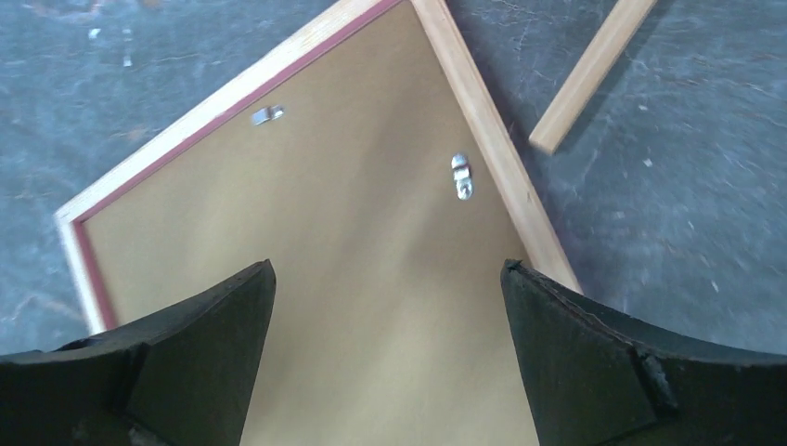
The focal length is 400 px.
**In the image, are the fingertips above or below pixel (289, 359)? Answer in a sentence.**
In the image, the fingertips are above pixel (289, 359).

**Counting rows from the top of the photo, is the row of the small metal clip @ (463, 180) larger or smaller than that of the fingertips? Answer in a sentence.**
The row number is smaller for the small metal clip @ (463, 180).

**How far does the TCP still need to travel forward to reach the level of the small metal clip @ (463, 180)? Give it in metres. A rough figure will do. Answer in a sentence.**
Along the tool axis, the small metal clip @ (463, 180) sits beyond the tool tip by 0.07 metres.

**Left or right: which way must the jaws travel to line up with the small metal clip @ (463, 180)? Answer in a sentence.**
With respect to the fingers, the small metal clip @ (463, 180) is located on the right.

